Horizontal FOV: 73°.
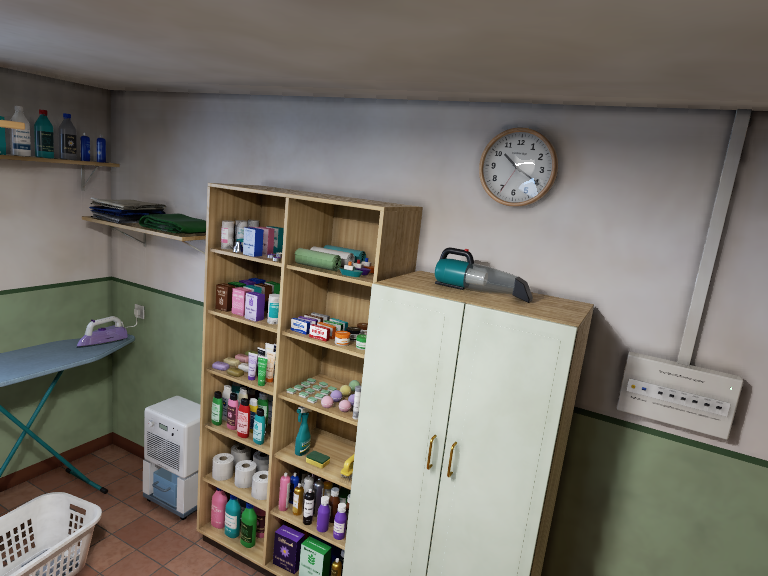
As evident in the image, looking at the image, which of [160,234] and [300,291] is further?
[160,234]

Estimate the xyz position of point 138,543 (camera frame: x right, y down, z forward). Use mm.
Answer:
(-1291, 1344, 2714)

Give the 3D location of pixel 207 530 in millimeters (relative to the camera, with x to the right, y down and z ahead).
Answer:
(-933, 1281, 2726)

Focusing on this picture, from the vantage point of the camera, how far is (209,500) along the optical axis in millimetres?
2758

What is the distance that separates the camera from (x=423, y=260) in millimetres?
2295

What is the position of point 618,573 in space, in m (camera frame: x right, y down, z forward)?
(0.945, 1.150, 2.079)

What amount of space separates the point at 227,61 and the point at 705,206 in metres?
1.725

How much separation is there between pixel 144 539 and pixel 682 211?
2.974 metres

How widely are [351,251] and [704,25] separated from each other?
162.0 centimetres

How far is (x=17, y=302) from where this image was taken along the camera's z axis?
2.876 metres

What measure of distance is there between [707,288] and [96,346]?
3052 mm

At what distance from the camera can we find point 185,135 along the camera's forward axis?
2.871 meters

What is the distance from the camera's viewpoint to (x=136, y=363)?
335.4 centimetres

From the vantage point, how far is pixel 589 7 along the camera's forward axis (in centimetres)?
92.2

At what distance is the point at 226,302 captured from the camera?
247.4 cm

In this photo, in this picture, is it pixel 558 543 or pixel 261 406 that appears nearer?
pixel 558 543

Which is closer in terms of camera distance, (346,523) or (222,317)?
(346,523)

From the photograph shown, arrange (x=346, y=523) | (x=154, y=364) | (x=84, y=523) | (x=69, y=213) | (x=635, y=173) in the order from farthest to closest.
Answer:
1. (x=154, y=364)
2. (x=69, y=213)
3. (x=84, y=523)
4. (x=346, y=523)
5. (x=635, y=173)

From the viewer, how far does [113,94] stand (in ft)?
10.180

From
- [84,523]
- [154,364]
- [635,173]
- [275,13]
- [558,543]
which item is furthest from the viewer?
[154,364]

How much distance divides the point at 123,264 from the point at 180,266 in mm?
520

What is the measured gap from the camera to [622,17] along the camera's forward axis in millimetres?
954

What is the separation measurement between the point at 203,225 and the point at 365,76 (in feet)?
4.430
